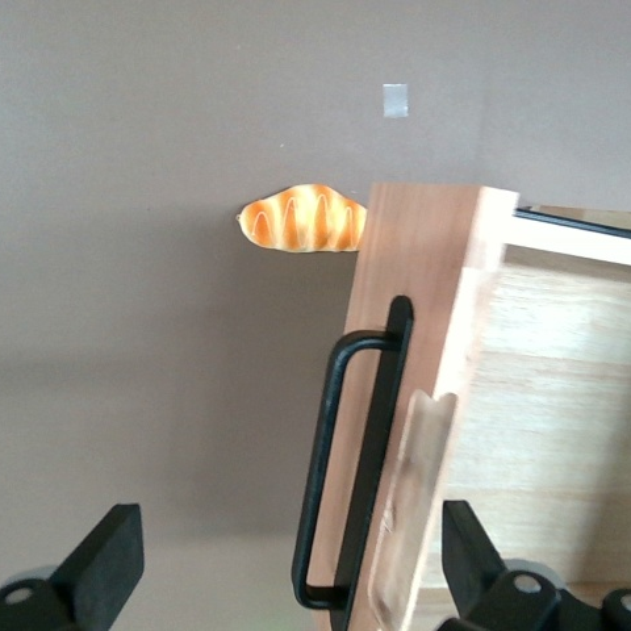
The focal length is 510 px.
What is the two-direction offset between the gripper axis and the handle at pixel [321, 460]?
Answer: Right: 0.010 meters, down: 0.037 meters
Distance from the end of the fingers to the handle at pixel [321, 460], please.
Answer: Approximately 0.106 meters
